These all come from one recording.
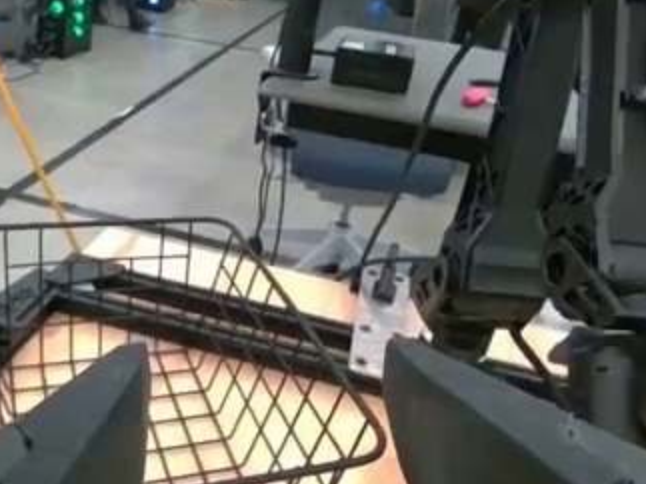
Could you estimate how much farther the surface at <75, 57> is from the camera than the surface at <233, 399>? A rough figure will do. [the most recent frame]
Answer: about 12 feet
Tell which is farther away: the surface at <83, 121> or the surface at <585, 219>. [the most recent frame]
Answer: the surface at <83, 121>
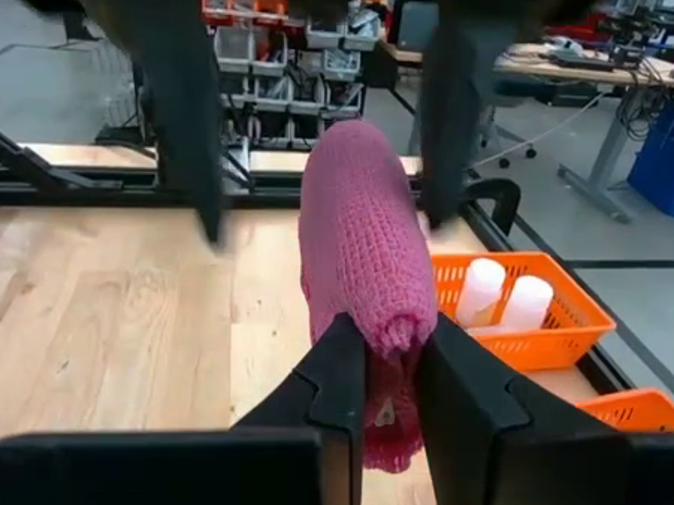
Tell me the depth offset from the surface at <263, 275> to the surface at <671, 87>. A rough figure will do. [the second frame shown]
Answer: about 7 feet
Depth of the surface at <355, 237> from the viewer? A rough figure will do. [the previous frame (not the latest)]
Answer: about 8 feet
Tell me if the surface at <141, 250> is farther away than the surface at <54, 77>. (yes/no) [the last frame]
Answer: no
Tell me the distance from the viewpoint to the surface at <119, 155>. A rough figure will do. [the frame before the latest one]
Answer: about 10 feet
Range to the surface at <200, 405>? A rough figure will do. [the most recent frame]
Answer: about 1 foot
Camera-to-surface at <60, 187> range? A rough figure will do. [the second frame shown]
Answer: about 2 feet
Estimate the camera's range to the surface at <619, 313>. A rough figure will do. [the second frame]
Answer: about 7 feet
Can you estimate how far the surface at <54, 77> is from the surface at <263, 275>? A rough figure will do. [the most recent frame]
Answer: about 12 feet
